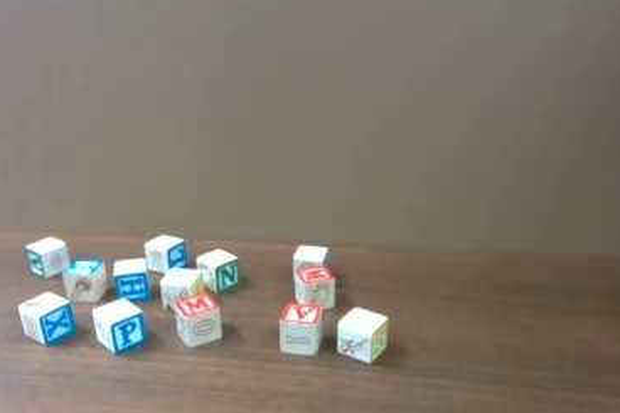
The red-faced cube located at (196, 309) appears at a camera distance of 44.6 centimeters.
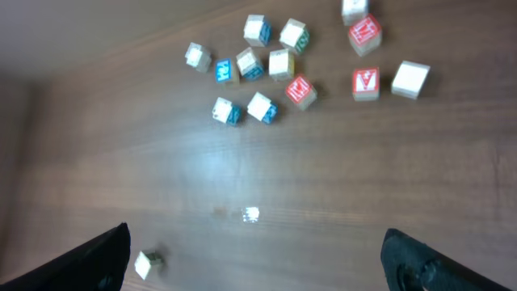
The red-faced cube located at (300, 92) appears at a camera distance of 37.0 centimeters.
